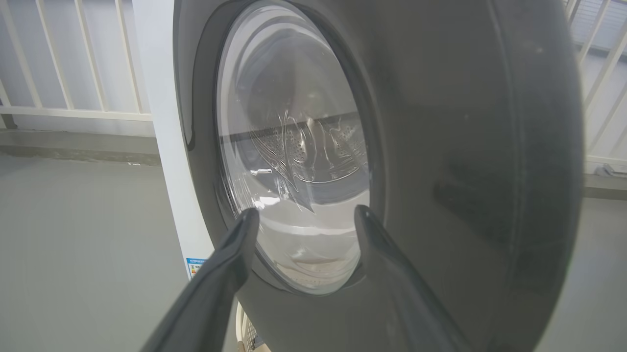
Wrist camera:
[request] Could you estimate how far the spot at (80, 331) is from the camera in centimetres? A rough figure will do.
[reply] 48 cm
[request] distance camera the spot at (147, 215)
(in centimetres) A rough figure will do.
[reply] 85 cm
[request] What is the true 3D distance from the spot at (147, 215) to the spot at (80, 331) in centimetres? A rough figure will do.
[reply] 42 cm
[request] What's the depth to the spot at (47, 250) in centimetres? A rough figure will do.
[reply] 66 cm
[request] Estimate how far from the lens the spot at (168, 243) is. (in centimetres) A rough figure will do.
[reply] 74 cm
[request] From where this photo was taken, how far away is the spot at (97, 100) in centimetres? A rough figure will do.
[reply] 110 cm
